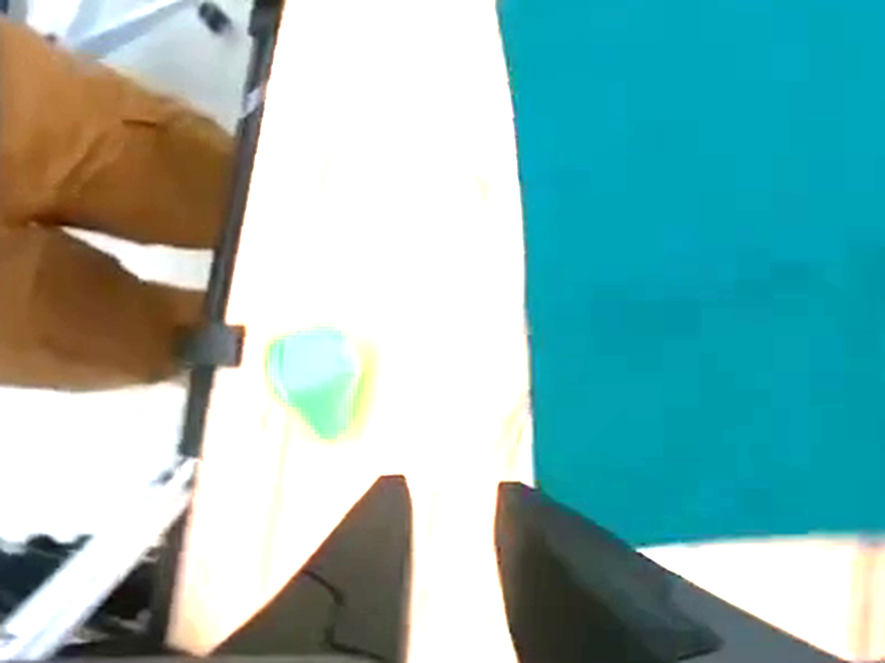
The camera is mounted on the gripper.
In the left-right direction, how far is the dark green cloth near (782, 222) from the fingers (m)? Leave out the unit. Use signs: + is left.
-0.156
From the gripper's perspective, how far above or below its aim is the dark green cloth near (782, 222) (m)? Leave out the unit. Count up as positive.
0.014
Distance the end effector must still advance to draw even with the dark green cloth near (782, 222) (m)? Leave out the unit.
0.204
